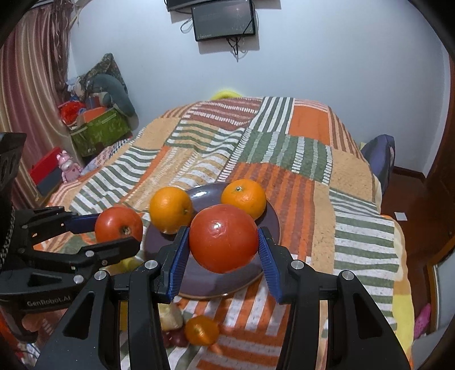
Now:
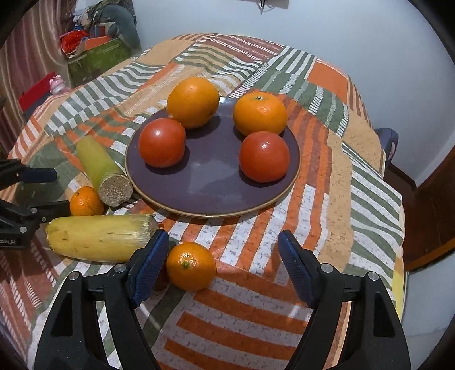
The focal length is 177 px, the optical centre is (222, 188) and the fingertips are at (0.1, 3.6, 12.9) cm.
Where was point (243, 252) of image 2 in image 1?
[239, 316]
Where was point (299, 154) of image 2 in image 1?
[279, 228]
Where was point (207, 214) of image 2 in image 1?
[209, 295]
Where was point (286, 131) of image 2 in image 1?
[268, 207]
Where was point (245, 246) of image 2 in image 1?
[240, 312]
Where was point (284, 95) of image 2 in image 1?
[266, 163]
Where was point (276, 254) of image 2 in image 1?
[265, 315]
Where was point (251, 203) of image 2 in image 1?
[240, 282]
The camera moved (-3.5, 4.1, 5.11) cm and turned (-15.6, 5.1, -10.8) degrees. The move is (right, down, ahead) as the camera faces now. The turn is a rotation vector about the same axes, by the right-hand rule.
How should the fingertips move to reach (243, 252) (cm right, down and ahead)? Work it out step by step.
In image 1: (239, 316)
Lens distortion: noticeable, but triangulation still works here
With the camera's turn undone = (239, 316) rotated by (15.6, -5.1, 10.8) degrees = (205, 253)
Shift in x = 205 - 243 = -38 px
Pixels from centre = 205 - 222 = -17 px
Depth = (focal length * move right - pixels from centre * move ahead) / shift = (177 * (-3.5) - (-17) * 5.11) / (-38) = (-619.5 - (-86.87)) / (-38) = -532.63 / (-38) = 14.0 cm
Right of the camera ≈ 1.8 cm
Down from the camera ≈ 5.3 cm
Offset = (right, down, depth) - fingertips = (1.8, 5.3, 14.0) - (0.1, 3.6, 12.9) = (1.7, 1.7, 1.1) cm
Would closing now pinch that exact spot? no
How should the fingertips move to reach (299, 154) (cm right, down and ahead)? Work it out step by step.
In image 1: (279, 228)
Lens distortion: too large to triangulate
Estimated depth ≈ 17.4 cm
Right of the camera ≈ 8.3 cm
Down from the camera ≈ -3.6 cm
Offset = (right, down, depth) - fingertips = (8.3, -3.6, 17.4) - (0.1, 3.6, 12.9) = (8.2, -7.2, 4.5) cm
Would closing now pinch that exact spot? no
